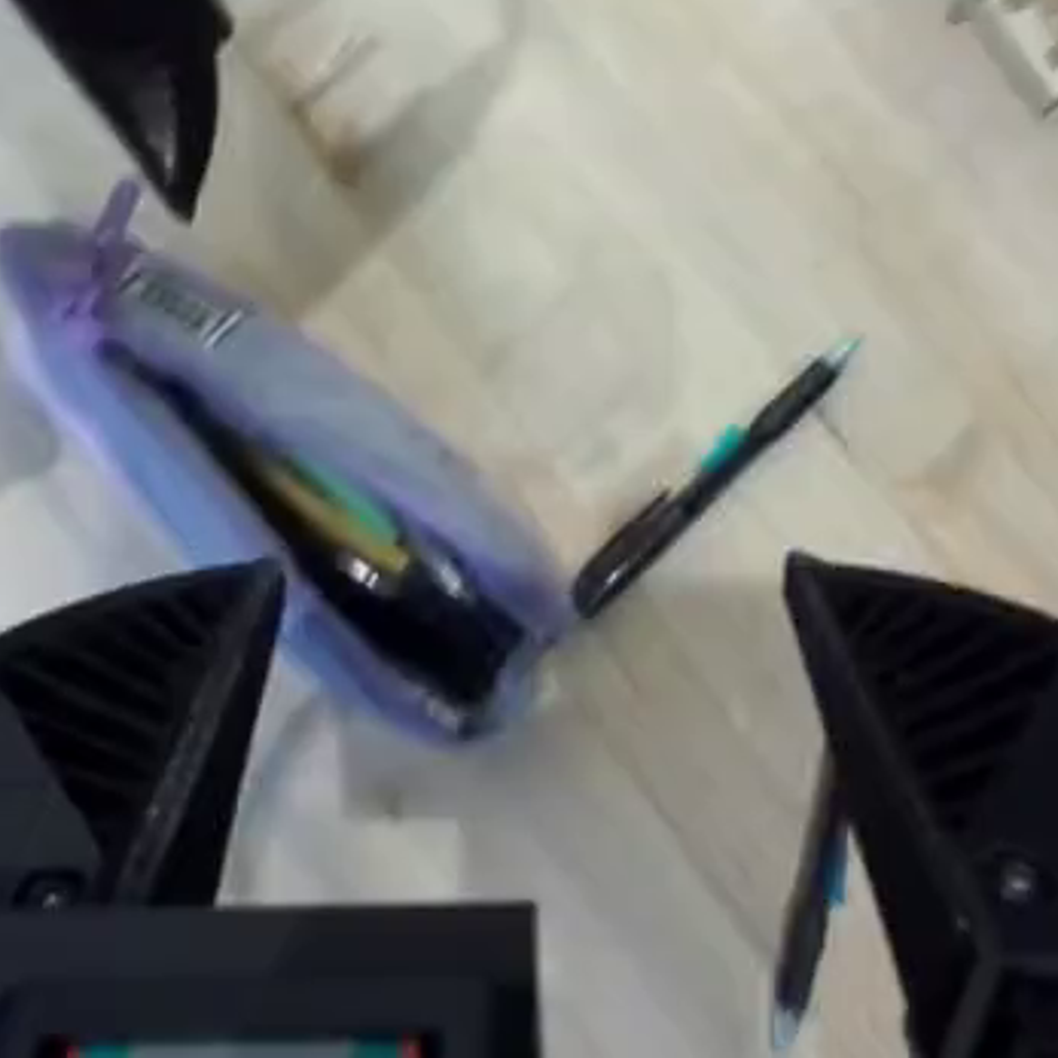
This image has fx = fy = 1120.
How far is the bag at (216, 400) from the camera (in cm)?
35.5
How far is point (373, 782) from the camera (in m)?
0.400
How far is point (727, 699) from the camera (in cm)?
40.1
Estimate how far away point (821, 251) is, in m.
0.411
